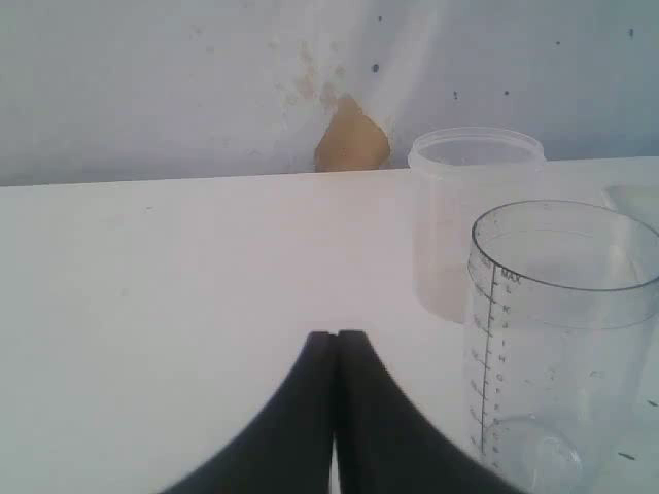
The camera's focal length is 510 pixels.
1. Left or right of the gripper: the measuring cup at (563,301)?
Right, that's it.
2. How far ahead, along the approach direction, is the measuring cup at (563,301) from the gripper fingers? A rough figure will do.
79 millimeters along the approach axis.
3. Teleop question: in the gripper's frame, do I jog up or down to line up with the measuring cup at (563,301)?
The gripper should go down.
